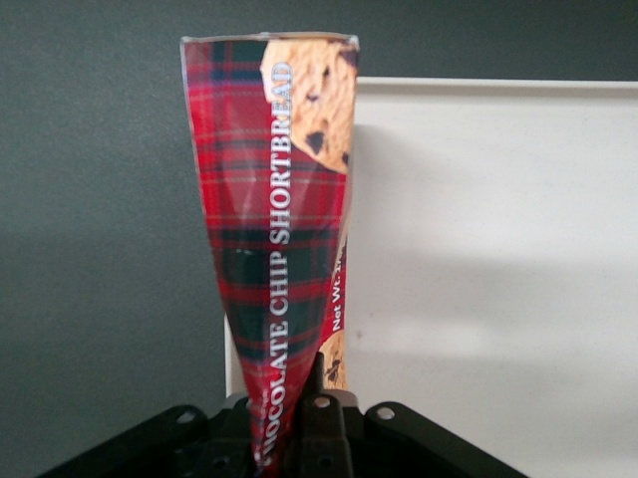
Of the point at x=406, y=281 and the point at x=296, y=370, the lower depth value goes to the point at x=296, y=370.
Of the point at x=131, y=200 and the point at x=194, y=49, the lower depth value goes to the point at x=194, y=49.
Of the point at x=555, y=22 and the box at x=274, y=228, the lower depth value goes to the box at x=274, y=228.
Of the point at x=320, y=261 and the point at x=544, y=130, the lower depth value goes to the point at x=320, y=261.
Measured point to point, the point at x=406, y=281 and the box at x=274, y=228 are 12.9 cm apart.
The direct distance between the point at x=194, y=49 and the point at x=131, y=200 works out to 13.5 cm.
